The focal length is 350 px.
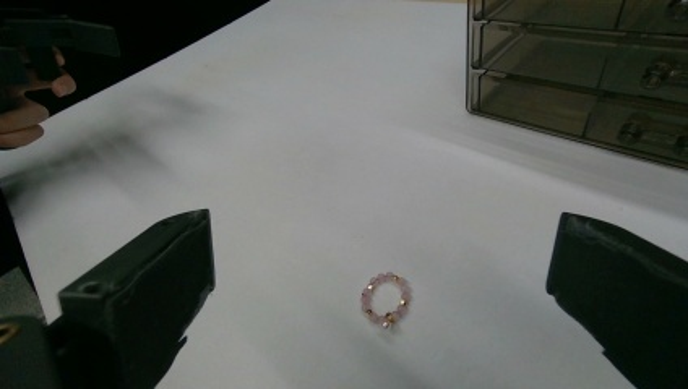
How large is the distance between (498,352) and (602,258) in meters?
0.099

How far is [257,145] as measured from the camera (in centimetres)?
31.4

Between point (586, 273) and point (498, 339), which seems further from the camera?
point (498, 339)

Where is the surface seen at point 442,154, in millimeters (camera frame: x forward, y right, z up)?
(249, 69, 28)

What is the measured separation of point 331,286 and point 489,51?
0.181m

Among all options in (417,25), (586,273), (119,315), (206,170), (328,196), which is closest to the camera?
(119,315)

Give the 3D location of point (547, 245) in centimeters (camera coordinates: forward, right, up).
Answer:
(18.2, 10.6, -2.7)

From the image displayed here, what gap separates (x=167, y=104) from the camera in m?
0.427

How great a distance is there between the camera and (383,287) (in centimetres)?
18.8

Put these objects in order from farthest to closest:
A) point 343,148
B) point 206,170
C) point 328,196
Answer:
point 206,170, point 343,148, point 328,196

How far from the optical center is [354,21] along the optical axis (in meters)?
0.465

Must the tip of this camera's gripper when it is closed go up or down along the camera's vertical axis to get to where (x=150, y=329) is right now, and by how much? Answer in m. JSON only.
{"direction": "down", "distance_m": 0.016}

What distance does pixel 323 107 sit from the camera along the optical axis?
33.2 centimetres

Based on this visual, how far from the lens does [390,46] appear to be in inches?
15.29

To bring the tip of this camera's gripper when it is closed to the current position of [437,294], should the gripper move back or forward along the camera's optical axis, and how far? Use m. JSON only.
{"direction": "forward", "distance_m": 0.066}

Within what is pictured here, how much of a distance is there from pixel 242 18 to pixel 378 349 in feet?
2.001

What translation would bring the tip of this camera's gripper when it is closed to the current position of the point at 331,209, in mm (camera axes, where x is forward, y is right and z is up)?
(125, -17, -4)

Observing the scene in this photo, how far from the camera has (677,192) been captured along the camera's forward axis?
18.4 cm

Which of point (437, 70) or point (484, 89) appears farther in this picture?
point (437, 70)

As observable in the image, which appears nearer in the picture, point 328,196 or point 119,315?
point 119,315

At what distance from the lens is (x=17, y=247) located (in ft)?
1.025

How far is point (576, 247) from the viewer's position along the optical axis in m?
0.078

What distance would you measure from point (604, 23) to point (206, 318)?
0.872 ft

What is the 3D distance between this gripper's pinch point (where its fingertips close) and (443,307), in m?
0.088

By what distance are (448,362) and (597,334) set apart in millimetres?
92

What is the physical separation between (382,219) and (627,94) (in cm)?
15.1

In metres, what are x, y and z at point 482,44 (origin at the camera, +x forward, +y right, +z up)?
(0.231, 0.091, 0.099)
